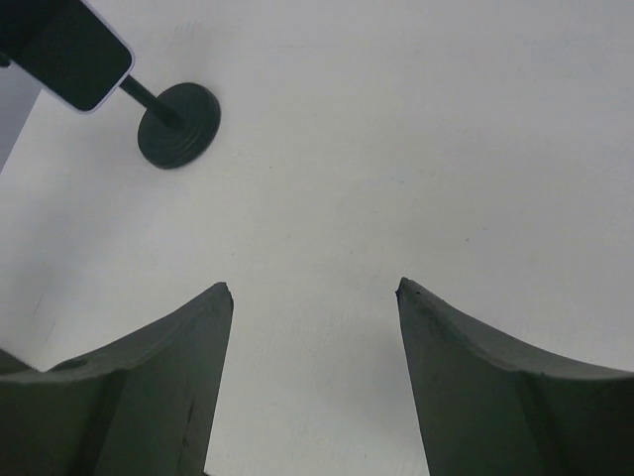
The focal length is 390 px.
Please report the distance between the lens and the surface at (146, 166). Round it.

about 19 inches

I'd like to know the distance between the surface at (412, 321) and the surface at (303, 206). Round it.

about 10 inches

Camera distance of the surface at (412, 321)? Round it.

about 5 inches

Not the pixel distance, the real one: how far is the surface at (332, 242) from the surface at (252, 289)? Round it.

about 4 inches

